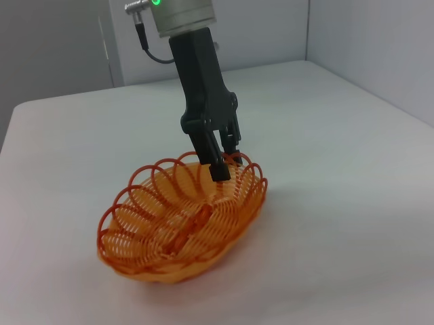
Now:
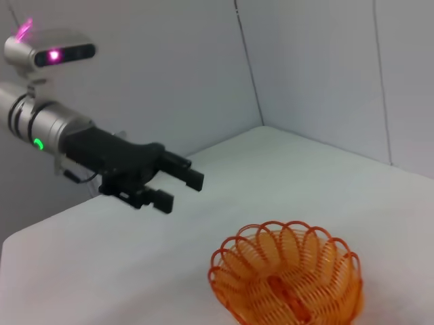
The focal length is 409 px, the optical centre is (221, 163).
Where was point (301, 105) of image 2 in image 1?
[354, 44]
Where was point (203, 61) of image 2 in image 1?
out of view
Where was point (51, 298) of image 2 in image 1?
[55, 169]
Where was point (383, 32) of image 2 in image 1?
out of view
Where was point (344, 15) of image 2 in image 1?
out of view
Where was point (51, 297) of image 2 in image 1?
[54, 169]
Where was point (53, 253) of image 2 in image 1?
[63, 129]
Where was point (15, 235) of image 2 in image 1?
[28, 104]
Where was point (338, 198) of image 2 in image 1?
[370, 146]
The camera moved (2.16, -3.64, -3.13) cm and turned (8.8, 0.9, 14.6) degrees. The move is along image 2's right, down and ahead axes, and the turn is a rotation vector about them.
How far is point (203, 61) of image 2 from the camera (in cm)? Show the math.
Same point in image 1: out of view, so can't triangulate
Depth by eye ≈ 86.3 cm
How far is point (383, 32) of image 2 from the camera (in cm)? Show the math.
Same point in image 1: out of view, so can't triangulate
Depth by eye ≈ 53.7 cm
